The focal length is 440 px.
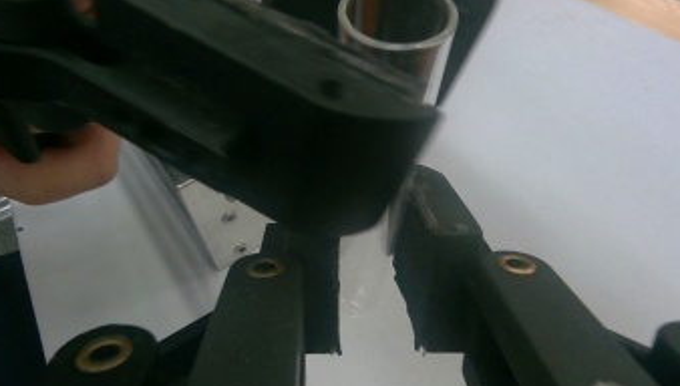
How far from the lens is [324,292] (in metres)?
0.080

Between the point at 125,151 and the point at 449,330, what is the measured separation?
295 mm

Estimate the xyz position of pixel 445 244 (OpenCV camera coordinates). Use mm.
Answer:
(18, 9, 77)

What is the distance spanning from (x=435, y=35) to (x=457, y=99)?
0.910 ft

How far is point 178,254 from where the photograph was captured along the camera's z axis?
0.257 metres

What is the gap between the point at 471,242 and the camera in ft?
0.254

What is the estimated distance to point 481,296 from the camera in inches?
2.81

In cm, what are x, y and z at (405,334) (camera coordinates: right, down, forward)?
(3.3, 7.2, 22.0)

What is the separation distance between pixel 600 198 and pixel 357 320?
0.552 feet

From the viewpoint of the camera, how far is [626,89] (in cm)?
32.9

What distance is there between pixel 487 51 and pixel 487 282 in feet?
1.113

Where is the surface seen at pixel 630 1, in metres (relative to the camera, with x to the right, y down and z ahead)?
(0.288, -0.190, 0.440)

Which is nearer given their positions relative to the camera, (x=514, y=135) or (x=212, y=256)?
(x=212, y=256)

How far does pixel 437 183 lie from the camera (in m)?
0.093

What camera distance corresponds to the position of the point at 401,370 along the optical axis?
209 millimetres

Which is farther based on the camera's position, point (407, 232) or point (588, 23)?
point (588, 23)

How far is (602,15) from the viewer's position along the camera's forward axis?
394 mm

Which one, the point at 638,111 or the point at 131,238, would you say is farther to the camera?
the point at 638,111

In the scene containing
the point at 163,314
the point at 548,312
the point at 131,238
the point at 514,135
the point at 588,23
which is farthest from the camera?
the point at 588,23

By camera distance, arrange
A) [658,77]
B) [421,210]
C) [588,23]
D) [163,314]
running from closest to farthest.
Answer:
[421,210]
[163,314]
[658,77]
[588,23]

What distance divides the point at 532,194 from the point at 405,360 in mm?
134

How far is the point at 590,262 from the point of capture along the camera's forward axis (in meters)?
0.241
